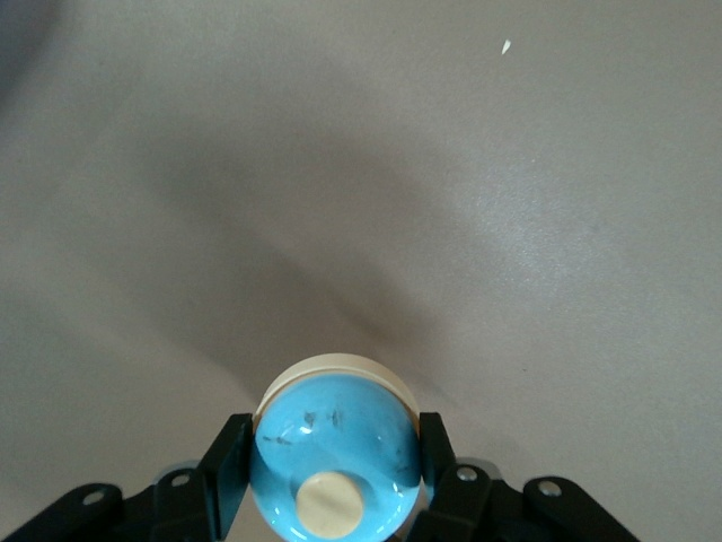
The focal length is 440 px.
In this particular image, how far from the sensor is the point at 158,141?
190 mm

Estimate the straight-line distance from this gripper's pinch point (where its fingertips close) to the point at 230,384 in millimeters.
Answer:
70

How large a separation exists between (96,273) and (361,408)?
150mm

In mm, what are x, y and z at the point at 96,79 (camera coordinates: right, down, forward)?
(-115, -83, 187)

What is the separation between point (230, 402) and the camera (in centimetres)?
21.1

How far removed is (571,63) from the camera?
0.559 ft

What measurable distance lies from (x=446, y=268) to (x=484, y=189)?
0.121 feet

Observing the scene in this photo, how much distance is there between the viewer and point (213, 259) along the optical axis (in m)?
0.198

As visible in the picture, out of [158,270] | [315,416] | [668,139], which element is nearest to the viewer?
[315,416]

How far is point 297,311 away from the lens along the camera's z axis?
199 mm

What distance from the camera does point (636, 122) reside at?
0.566ft

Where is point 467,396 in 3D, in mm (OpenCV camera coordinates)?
(48, 57, 200)

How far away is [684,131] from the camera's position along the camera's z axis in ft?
0.563

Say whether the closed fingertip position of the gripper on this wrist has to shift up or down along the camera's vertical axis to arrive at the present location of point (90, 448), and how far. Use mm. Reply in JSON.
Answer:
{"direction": "down", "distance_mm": 31}

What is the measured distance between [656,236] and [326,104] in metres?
0.148

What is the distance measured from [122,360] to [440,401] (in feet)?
0.507

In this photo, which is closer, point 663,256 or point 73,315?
point 663,256

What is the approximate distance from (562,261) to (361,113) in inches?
4.14

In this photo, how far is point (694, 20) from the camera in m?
0.164

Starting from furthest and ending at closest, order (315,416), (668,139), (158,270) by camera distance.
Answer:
(158,270)
(668,139)
(315,416)

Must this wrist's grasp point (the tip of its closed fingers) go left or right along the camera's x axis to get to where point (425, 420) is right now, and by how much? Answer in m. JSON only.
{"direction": "right", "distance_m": 0.032}

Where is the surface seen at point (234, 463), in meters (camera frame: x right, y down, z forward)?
(-0.039, 0.058, 0.132)

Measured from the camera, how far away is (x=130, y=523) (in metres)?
0.103

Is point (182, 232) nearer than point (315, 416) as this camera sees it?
No

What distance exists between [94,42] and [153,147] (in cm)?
4.9

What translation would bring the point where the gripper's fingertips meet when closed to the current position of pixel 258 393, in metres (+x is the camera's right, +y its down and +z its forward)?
(-0.039, -0.002, 0.045)

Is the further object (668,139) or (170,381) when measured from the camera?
(170,381)
